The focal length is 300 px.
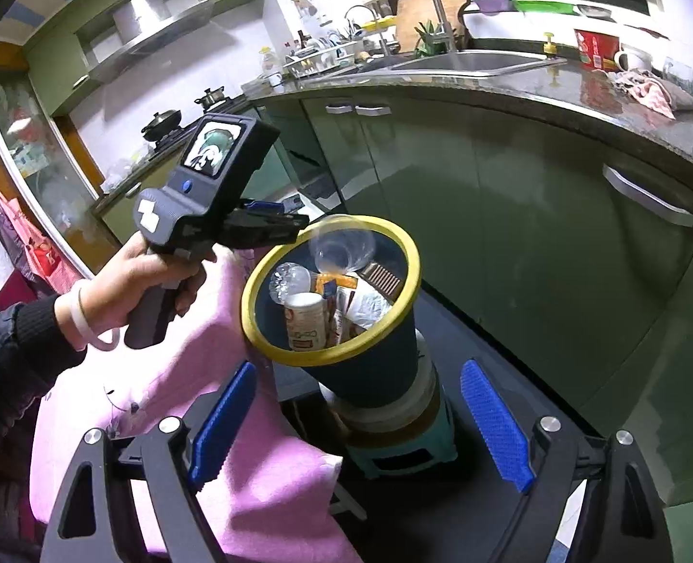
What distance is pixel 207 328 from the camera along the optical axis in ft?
0.982

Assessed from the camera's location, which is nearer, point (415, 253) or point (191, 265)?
point (191, 265)

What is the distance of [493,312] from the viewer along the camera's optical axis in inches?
29.80

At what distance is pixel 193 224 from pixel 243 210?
0.049 metres

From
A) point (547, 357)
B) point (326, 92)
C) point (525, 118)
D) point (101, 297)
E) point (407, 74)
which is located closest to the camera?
point (101, 297)

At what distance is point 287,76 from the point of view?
169.5cm

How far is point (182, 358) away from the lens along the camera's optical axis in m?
0.280

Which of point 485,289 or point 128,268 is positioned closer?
point 128,268

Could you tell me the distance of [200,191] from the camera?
19.8cm

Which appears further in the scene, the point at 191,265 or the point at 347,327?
the point at 347,327

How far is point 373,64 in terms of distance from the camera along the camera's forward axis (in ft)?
2.830

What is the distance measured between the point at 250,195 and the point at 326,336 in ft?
6.097

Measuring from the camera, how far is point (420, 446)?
0.545 m

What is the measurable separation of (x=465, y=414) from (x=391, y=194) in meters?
0.711

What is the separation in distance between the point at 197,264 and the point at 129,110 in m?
2.430

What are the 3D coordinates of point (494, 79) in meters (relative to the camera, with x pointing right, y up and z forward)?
(0.254, 0.355, 0.384)

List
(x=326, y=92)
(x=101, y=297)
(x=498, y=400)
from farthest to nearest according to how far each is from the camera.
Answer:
1. (x=326, y=92)
2. (x=101, y=297)
3. (x=498, y=400)

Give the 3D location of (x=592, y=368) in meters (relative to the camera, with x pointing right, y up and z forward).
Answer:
(0.534, -0.187, 0.462)

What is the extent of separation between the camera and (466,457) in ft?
2.270

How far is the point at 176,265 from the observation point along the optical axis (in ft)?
0.621

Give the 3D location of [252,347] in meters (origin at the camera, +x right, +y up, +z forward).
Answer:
(-0.107, -0.075, 0.323)

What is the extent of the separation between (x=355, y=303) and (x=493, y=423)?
28.8cm

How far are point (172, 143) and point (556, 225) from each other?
203.3 centimetres
